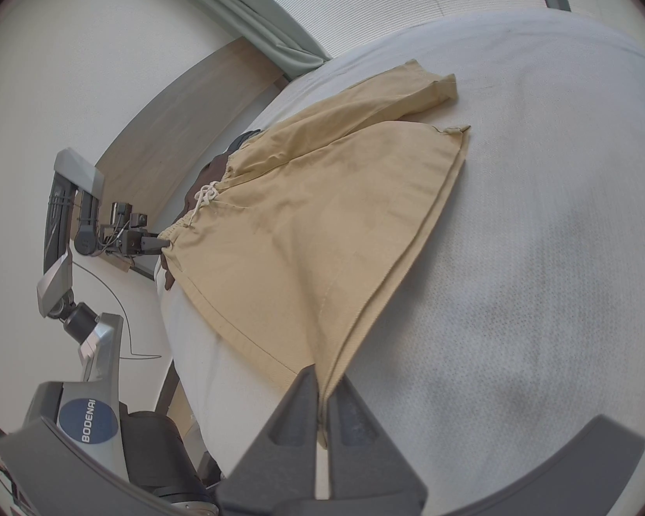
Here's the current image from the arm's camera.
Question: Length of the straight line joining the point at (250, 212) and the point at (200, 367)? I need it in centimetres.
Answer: 20.8 centimeters

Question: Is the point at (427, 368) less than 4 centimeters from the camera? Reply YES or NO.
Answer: NO

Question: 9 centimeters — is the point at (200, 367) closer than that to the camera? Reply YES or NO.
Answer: NO

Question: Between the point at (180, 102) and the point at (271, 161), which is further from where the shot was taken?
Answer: the point at (180, 102)

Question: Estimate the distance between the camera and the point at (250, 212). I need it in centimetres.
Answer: 26.2 centimeters

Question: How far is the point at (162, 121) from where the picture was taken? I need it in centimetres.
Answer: 68.5 centimeters

